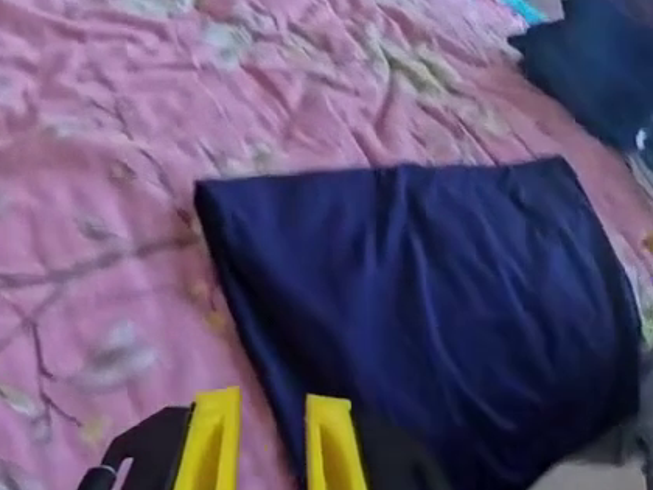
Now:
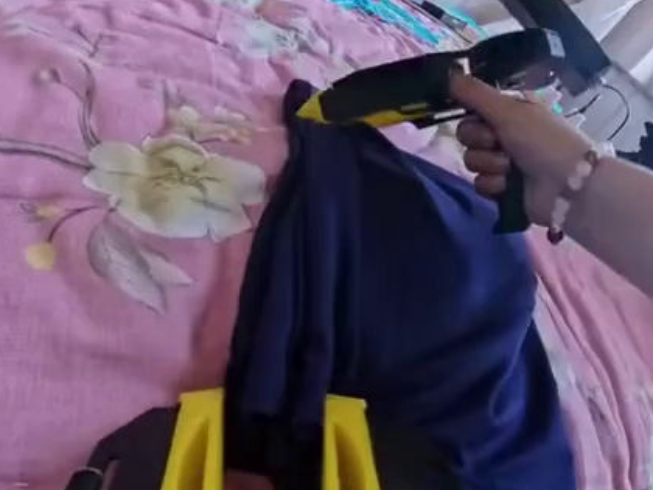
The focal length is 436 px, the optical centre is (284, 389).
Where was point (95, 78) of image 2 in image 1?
[156, 161]
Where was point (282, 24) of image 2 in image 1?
[228, 18]
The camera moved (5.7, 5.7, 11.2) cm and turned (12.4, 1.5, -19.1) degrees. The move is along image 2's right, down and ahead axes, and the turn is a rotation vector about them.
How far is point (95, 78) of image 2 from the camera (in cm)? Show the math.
Match in image 1: (156, 161)
Lens distortion: too large to triangulate
Depth by eye ≈ 20.4 cm
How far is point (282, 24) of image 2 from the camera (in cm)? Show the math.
Match in image 1: (228, 18)
Lens distortion: too large to triangulate
Depth by eye ≈ 38.6 cm
